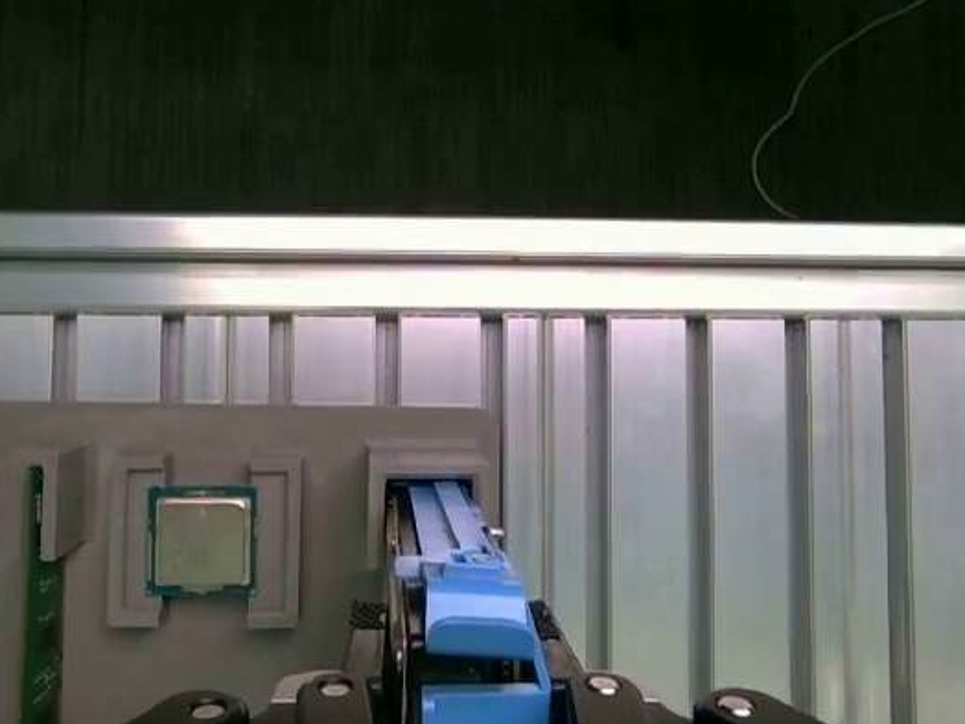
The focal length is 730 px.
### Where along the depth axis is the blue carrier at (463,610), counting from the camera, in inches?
4.7 inches.

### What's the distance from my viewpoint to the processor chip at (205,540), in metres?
0.247 metres.

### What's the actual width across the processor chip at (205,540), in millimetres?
36 millimetres.

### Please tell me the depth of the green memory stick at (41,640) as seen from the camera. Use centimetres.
24.0 centimetres.

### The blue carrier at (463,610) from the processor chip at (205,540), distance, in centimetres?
15.4 centimetres.

